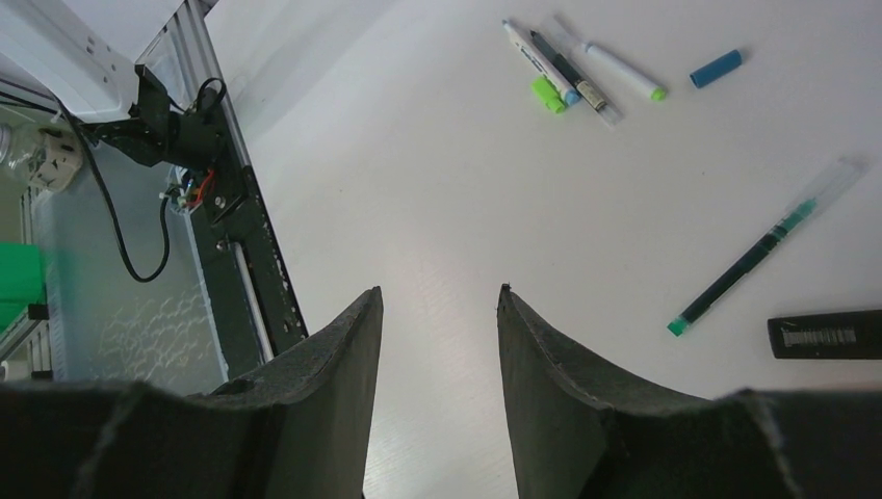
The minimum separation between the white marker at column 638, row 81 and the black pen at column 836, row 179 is 4.4 in.
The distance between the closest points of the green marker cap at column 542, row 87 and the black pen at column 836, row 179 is 6.6 in.
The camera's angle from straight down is 31°.
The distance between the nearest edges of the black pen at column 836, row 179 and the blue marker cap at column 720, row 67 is 3.5 in.
